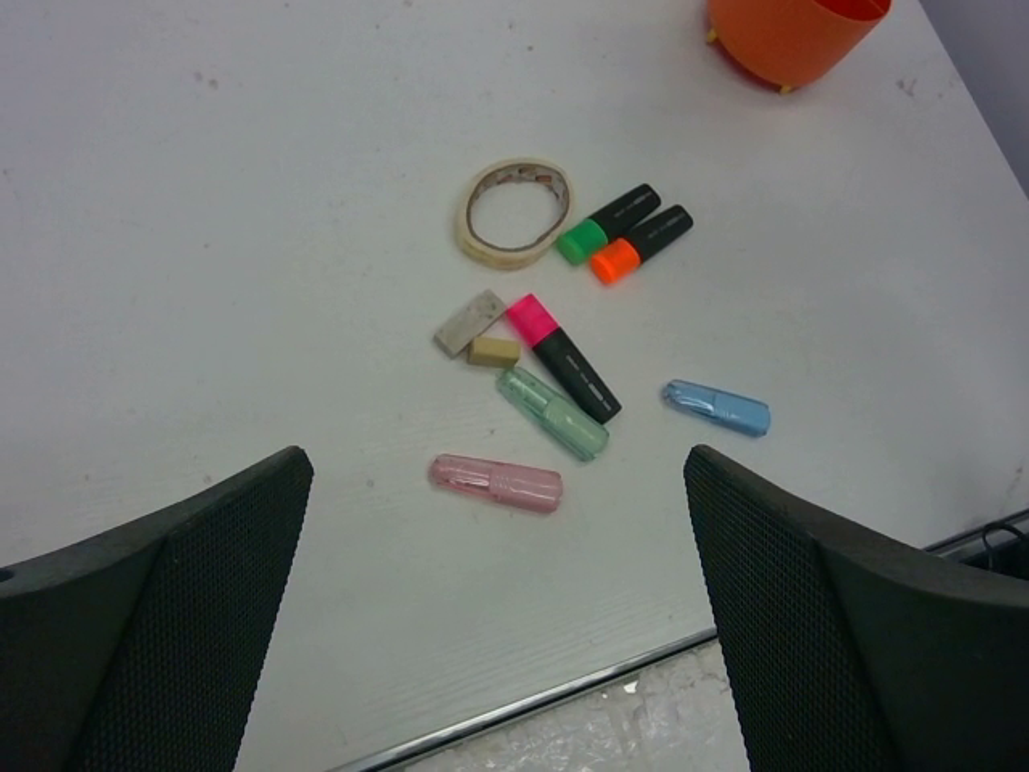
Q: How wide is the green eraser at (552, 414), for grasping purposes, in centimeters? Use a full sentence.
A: The real-world width of the green eraser at (552, 414) is close to 2.6 centimeters.
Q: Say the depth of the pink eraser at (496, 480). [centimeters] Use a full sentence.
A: The camera sees the pink eraser at (496, 480) at a depth of 39.8 centimeters.
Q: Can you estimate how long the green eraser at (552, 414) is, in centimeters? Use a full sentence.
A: The true length of the green eraser at (552, 414), not its pixel size, is 8.5 centimeters.
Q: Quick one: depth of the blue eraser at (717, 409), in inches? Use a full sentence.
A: In camera coordinates, the blue eraser at (717, 409) has a depth of 18.1 inches.
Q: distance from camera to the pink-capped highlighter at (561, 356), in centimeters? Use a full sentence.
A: The estimated depth of the pink-capped highlighter at (561, 356) from the camera is 43.5 centimeters.
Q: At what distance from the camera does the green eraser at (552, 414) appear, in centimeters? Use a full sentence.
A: In this image, the depth of the green eraser at (552, 414) is roughly 42.3 centimeters.
